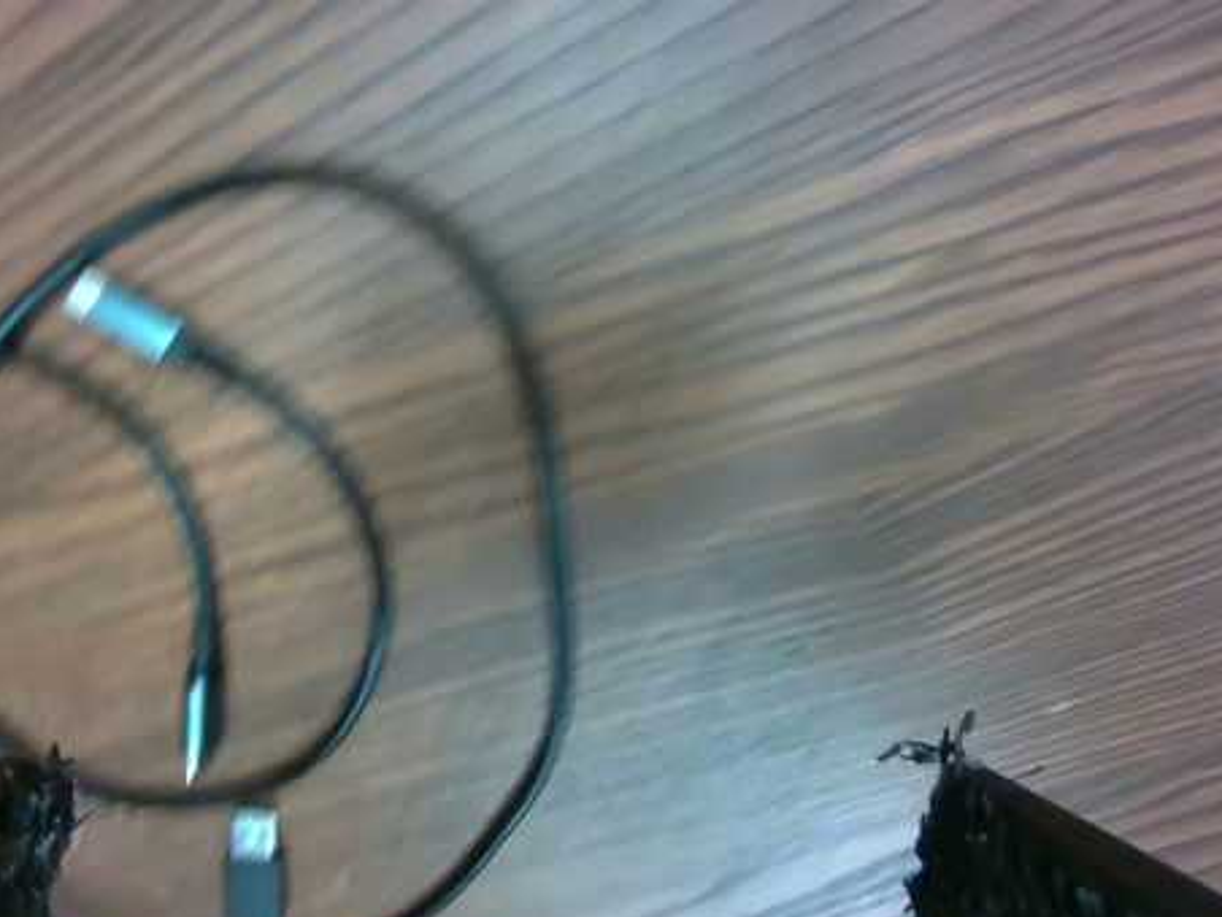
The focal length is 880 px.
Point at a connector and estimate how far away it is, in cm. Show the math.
Pixel: (117, 312)
Endpoints: (74, 286), (171, 345)
Size in the image = √((171 - 74)² + (345 - 286)²) = 114 px
True size ≈ 2.7 cm
Depth = focal length × true size / size in the image = 880 × 2.7 / 114 = 20.8 cm
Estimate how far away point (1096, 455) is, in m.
0.201
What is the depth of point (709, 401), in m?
0.207
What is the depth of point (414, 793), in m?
0.239
